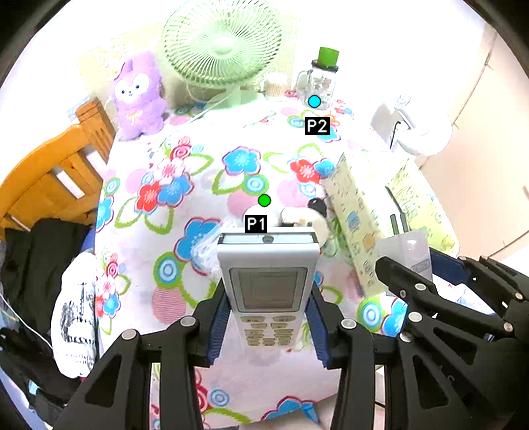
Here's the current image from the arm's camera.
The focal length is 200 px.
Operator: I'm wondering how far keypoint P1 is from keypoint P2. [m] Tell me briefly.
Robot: Measured in 3D, the distance from keypoint P2 to keypoint P1 is 0.346 m.
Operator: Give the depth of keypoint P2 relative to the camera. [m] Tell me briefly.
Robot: In camera coordinates, keypoint P2 has a depth of 0.458 m.
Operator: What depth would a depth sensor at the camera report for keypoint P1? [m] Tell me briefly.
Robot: Along the camera's viewing axis, keypoint P1 is 0.339 m out.
